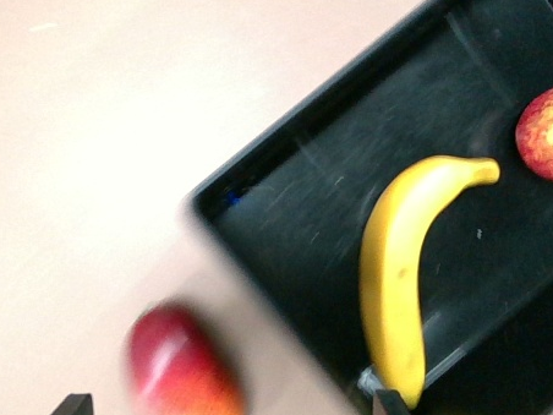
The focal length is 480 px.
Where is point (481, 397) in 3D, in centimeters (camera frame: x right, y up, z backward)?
(14.6, -13.5, -33.4)

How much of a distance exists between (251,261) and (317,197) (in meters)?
0.070

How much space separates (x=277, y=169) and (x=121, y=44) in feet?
0.479

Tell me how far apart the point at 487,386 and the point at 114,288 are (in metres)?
0.283

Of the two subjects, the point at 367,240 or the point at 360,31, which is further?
the point at 360,31

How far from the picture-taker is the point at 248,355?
0.364 metres

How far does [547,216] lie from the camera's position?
0.382 meters

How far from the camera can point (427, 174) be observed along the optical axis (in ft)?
1.070

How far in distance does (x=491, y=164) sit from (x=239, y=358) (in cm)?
24.0

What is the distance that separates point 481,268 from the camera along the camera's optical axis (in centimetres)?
37.9

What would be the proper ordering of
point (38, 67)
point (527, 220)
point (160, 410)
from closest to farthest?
point (160, 410) < point (38, 67) < point (527, 220)

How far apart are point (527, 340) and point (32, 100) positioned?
1.329 feet

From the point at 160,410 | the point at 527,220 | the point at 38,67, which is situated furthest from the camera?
the point at 527,220

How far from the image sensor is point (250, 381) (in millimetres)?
364

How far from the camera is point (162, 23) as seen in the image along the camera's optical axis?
0.350 m

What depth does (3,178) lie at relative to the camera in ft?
1.122

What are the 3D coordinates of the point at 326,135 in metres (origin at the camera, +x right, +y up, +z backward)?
(0.037, 0.055, -0.363)

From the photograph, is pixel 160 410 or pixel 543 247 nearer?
pixel 160 410

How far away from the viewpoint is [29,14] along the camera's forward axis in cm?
34.0

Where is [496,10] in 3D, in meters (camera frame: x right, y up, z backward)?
(0.169, 0.152, -0.372)

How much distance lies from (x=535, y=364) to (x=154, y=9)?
371mm

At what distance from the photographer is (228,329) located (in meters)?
0.362
